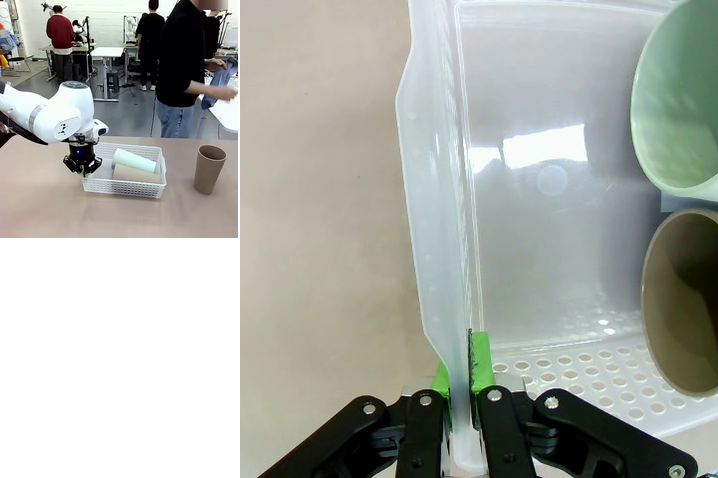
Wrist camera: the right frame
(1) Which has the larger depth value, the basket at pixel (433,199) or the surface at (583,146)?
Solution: The surface at (583,146).
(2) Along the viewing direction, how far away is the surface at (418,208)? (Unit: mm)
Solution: Around 93 millimetres.
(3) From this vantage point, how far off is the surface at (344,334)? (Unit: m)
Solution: Around 0.197 metres.
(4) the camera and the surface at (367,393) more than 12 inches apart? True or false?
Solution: False.
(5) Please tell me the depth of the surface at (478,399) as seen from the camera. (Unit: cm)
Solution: Around 9.9 centimetres.
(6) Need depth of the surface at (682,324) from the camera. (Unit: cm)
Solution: Around 16.8 centimetres.
